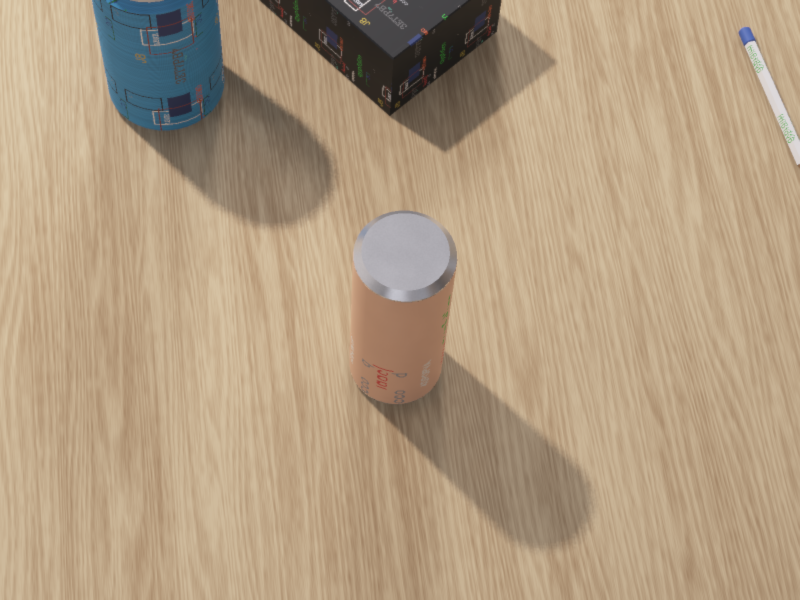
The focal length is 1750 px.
Input: Where along the depth axis is the can at column 400, row 305, counting from the camera?
Output: approximately 87.9 cm
Input: Say the depth of the spot at column 754, row 65.
Output: approximately 110.5 cm
Input: From the can at column 400, row 305, how far is the spot at column 402, row 159?
Output: approximately 20.8 cm
Input: The spot at column 557, row 178 closer than 300 cm to the lens?
Output: yes
Input: How far off is the spot at column 385, row 110 from whoever took this picture?
Output: approximately 108.0 cm
Input: depth from camera for the spot at column 402, row 159
Output: approximately 106.7 cm
